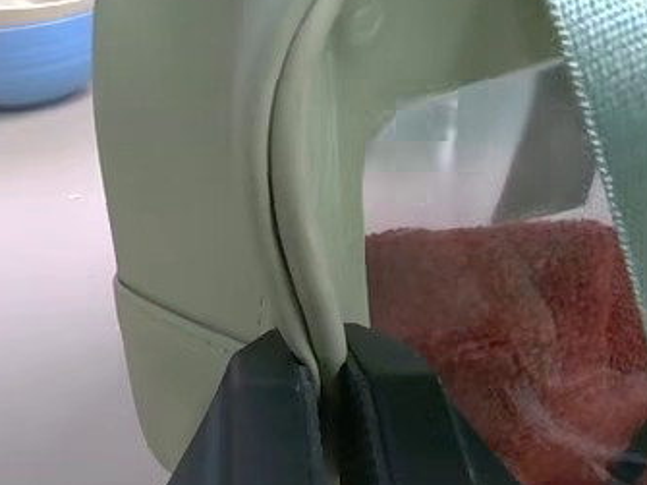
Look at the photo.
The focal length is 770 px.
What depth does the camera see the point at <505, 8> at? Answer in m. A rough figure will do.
0.10 m

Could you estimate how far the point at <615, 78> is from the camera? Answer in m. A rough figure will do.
0.09 m

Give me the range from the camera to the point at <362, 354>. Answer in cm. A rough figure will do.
8 cm

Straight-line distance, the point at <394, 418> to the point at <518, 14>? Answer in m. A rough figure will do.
0.05 m

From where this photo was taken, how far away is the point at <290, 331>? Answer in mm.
84 mm

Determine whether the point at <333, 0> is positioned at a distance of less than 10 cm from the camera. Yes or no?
yes

